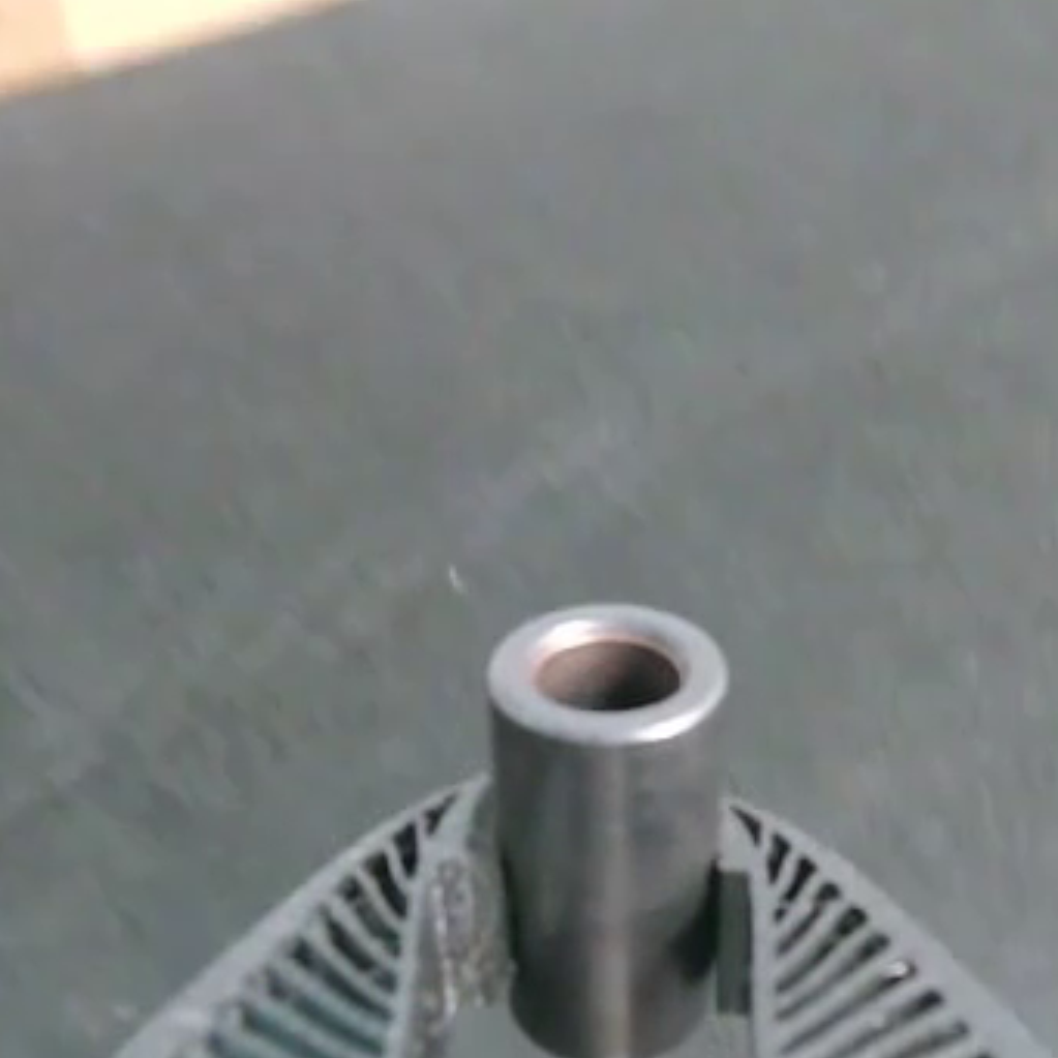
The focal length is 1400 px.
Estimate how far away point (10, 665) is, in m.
0.249
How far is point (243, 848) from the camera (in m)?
0.229
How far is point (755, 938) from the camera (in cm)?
11.1
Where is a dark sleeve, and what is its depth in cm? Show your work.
Position in the image: (603, 795)
Edges: (498, 828), (718, 841)
Apparent size = √((718 − 498)² + (841 − 828)²) = 220 px
Real size ≈ 1.9 cm
Depth = focal length × real size / apparent size = 1400 × 1.9 / 220 = 12.1 cm
